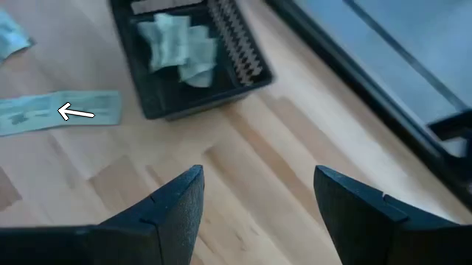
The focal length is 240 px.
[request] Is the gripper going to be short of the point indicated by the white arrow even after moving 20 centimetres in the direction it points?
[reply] No.
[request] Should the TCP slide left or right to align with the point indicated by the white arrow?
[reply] Left.
